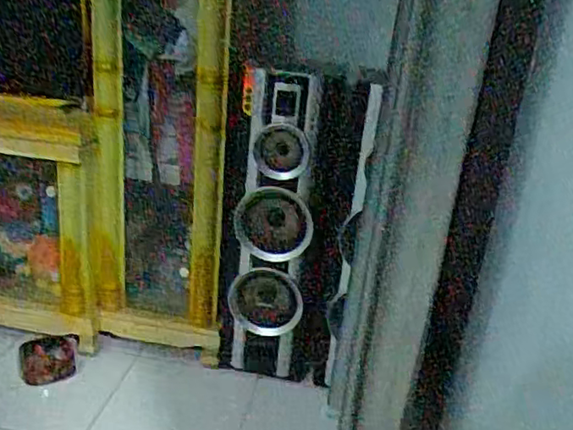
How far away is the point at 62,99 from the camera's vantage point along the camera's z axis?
66.05 inches

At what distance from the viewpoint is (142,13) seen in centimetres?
144.8

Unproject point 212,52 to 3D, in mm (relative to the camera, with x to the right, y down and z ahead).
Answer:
(-173, -376, 1408)

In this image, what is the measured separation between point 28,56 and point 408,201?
1072mm

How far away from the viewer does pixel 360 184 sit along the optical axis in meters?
1.485

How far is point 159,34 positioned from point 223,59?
0.185m

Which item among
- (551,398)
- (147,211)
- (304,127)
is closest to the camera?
(551,398)

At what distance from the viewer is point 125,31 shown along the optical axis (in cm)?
152.9

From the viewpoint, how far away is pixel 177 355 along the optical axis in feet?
6.132

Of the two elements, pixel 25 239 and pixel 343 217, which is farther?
pixel 25 239

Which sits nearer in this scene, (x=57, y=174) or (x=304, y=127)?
(x=304, y=127)

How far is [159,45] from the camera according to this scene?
58.41 inches

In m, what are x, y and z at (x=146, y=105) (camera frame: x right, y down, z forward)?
(-0.379, -0.295, 1.640)

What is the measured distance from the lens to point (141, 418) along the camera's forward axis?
5.431 feet

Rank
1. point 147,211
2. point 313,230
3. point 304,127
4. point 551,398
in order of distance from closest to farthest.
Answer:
1. point 551,398
2. point 304,127
3. point 313,230
4. point 147,211

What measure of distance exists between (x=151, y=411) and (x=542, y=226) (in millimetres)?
1179

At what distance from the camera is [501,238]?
104.2 cm

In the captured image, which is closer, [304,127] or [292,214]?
[304,127]

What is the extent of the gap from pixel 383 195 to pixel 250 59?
452 millimetres

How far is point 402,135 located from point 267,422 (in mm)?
874

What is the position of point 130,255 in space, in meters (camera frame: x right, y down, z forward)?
(-0.483, 0.125, 1.889)

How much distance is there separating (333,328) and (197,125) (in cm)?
68.2

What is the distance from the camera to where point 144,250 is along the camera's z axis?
186.7 centimetres
